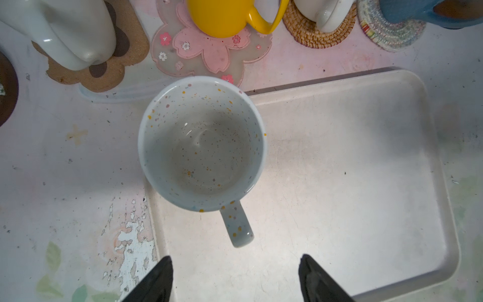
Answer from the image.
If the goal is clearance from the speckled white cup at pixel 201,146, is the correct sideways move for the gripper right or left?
right

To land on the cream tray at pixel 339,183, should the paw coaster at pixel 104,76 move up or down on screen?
down

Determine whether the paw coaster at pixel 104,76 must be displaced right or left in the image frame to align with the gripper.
right

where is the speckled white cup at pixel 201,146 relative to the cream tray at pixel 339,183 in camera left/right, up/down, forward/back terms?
left: 7.1 inches, then up: 1.7 inches, then back: 0.7 inches

